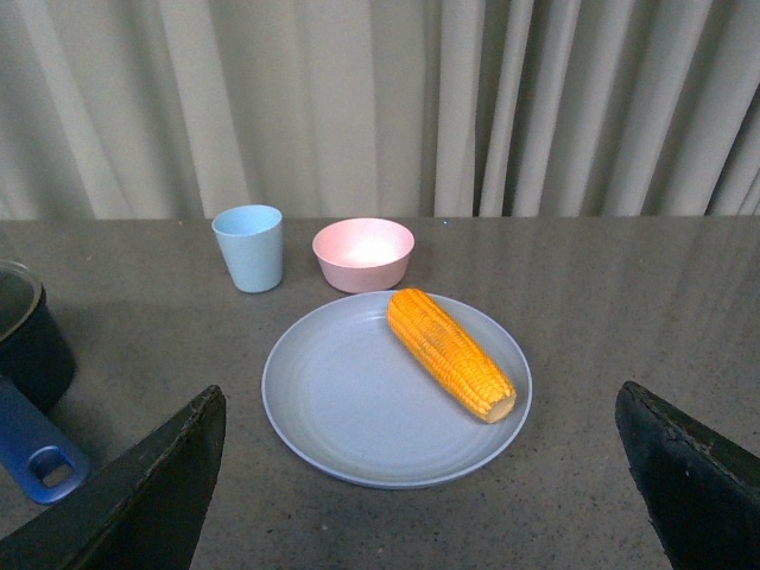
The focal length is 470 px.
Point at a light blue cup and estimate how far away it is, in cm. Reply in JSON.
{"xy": [263, 260], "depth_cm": 53.5}
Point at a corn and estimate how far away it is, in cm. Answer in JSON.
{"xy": [434, 337], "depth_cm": 41.1}
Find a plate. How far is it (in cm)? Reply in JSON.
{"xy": [352, 403], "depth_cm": 40.6}
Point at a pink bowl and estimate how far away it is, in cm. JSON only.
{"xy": [362, 252], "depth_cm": 61.8}
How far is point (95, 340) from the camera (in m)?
0.491
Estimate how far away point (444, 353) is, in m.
0.397
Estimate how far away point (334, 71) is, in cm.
59.9
